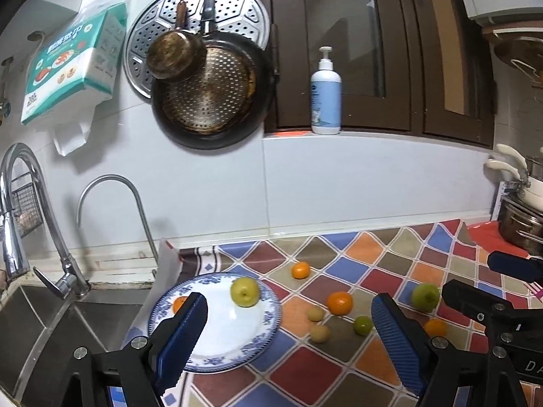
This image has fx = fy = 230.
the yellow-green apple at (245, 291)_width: 4.9 centimetres
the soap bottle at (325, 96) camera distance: 39.0 centimetres
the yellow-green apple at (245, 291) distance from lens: 34.8 centimetres
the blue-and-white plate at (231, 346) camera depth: 29.1 centimetres
